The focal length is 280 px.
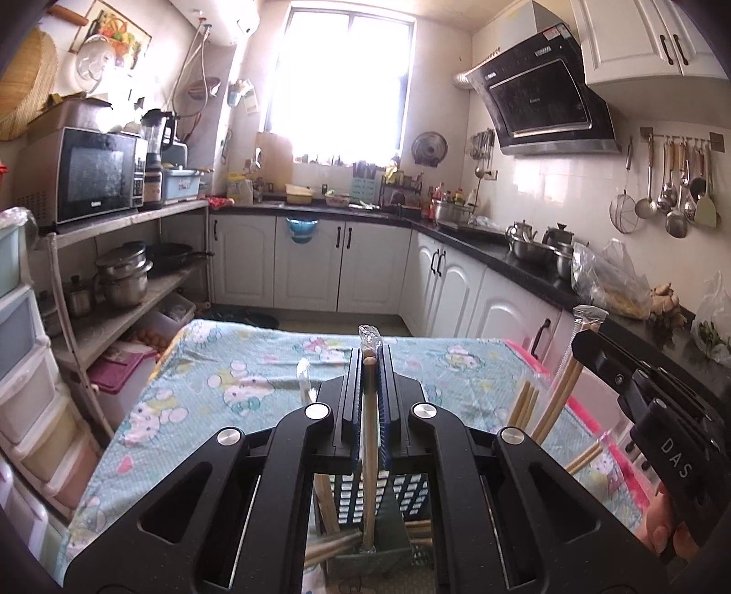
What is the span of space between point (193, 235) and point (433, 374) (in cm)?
157.8

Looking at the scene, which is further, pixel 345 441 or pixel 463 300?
pixel 463 300

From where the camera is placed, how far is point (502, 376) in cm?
51.1

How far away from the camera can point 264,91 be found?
1.694 m

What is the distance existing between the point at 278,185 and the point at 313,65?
1120mm

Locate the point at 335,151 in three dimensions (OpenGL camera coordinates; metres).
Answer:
(-0.234, 1.107, -2.025)

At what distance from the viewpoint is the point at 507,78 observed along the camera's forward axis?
1008mm

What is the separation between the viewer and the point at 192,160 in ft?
4.890

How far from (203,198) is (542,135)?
193.2cm

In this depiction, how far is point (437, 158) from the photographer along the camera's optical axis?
203.6 centimetres

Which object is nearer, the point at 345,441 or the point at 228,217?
the point at 345,441

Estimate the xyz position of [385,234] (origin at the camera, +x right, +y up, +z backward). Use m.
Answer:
(0.124, 0.345, -1.672)

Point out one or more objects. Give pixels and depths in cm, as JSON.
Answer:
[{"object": "dark perforated plastic utensil basket", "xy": [394, 506], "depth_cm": 16.7}, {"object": "plastic-wrapped wooden chopstick", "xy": [369, 457], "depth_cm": 10.6}, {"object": "dark countertop", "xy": [515, 264], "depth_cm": 77.0}, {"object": "pale blue cartoon-print cloth", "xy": [238, 393], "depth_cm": 38.5}]

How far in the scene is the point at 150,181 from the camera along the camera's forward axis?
0.814m

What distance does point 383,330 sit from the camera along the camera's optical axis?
1747 mm

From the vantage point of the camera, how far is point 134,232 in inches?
45.05

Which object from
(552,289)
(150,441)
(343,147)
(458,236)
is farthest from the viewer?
(343,147)

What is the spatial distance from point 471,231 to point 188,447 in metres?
1.297
